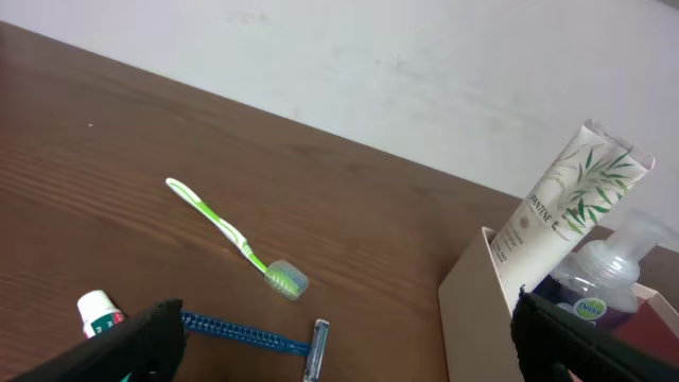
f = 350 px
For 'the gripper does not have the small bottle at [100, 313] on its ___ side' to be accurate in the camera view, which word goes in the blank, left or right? right
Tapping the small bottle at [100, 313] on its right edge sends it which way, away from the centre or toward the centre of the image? away from the centre
